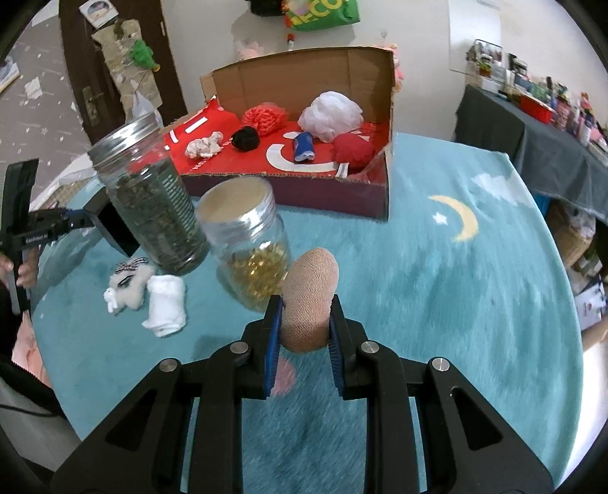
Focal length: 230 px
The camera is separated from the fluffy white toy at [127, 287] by 6 in.
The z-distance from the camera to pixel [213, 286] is 7 in.
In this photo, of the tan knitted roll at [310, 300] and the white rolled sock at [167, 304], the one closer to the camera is the tan knitted roll.
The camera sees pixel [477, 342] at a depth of 4 in.
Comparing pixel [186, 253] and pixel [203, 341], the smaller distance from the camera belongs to pixel [203, 341].
